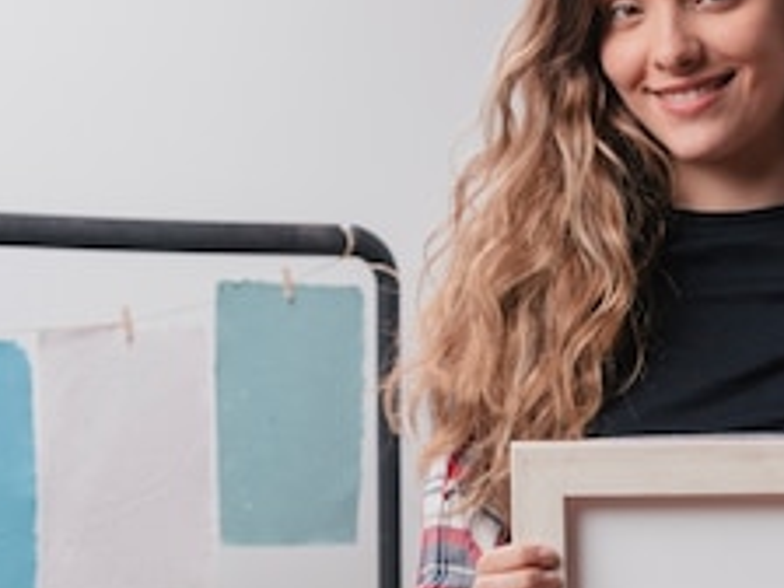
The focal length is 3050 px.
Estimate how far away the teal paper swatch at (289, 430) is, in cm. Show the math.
Edge pixels: (289, 283), (289, 547)
True size ≈ 34.7 cm
Apparent size = 547 - 283 = 264 px
Depth = focal length * true size / apparent size = 3050 * 34.7 / 264 = 400.9 cm
